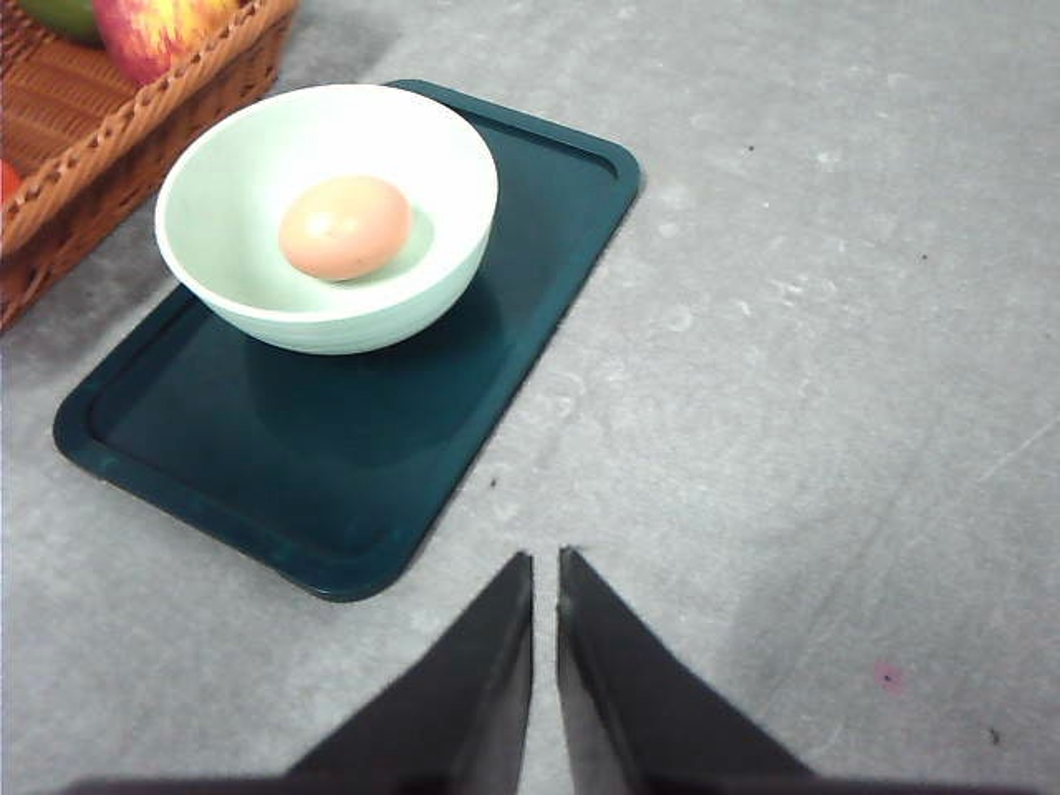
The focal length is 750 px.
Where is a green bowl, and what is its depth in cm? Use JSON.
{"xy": [229, 189], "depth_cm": 32.3}
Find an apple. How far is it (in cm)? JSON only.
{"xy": [149, 33], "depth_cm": 36.1}
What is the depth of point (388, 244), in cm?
32.7
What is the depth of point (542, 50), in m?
0.454
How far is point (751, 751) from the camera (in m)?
0.070
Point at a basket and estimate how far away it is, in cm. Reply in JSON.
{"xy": [93, 141], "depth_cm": 31.7}
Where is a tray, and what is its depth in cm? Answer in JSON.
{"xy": [322, 464], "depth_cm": 30.1}
